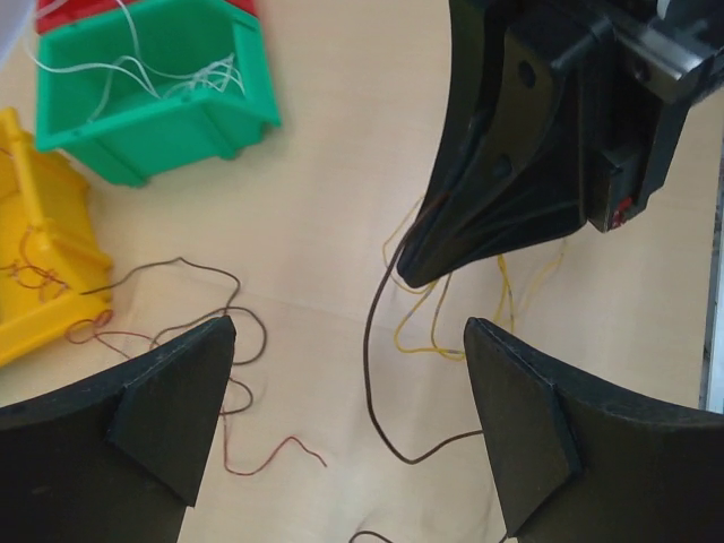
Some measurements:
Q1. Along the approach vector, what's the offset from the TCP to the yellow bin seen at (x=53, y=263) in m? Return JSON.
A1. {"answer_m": 0.124}

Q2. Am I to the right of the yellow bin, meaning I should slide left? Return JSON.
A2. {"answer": true}

